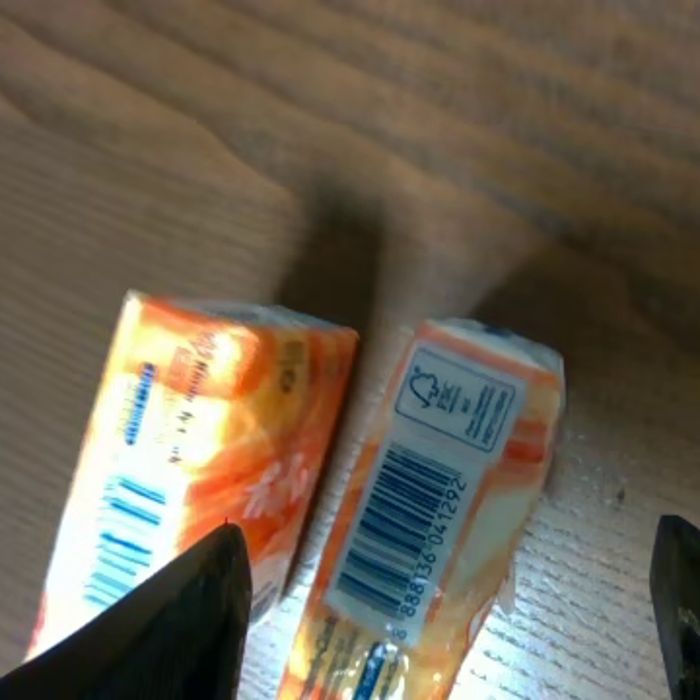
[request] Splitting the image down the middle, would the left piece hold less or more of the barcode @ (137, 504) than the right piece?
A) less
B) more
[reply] B) more
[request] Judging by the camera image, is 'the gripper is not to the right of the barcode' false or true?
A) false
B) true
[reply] A) false
